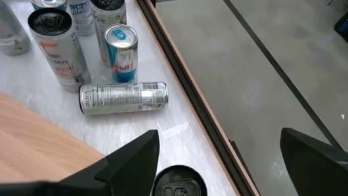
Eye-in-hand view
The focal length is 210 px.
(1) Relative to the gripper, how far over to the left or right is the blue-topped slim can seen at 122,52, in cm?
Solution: It's 13.5 cm left.
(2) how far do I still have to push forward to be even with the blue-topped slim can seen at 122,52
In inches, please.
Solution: 10.2 in from the fingertips.
